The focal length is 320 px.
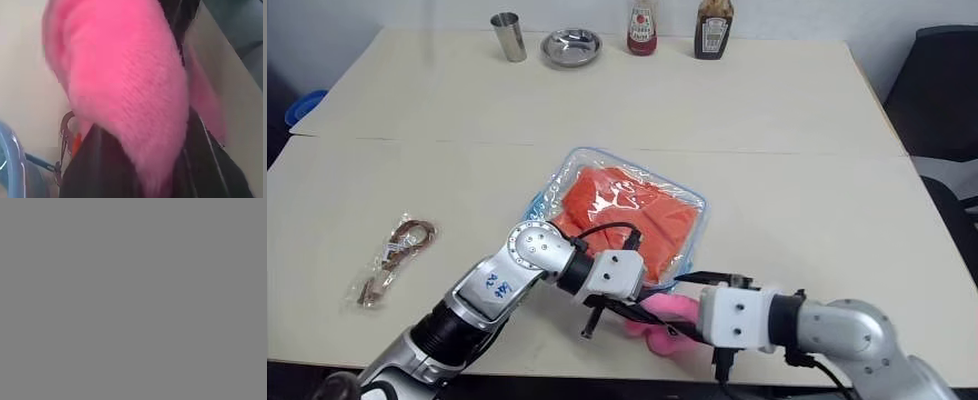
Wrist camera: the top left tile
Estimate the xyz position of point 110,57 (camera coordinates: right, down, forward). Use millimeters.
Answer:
(-4, -9, 65)

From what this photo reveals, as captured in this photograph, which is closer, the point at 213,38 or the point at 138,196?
the point at 138,196

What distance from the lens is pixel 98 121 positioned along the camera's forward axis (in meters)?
0.063

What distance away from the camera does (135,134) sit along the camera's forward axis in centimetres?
6.1

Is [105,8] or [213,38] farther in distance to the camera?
[213,38]

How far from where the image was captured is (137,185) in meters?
0.061

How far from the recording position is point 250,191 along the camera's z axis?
63 mm

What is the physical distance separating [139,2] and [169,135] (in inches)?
1.18

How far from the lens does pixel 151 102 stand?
2.44 inches

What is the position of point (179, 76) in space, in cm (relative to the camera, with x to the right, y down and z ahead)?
(1.0, -0.5, 6.6)

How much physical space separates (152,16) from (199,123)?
0.083 ft

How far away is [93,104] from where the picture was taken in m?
0.064

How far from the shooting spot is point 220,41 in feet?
0.556

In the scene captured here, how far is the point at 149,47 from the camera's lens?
0.064 metres

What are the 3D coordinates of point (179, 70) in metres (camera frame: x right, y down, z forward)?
(0.010, -0.006, 0.067)

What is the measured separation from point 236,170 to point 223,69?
10.3cm

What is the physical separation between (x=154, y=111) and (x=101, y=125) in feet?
0.036

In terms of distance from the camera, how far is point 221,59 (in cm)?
16.3

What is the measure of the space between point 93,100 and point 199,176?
0.083 feet

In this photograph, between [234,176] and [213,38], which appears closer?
[234,176]

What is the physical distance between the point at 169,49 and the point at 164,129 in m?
0.017
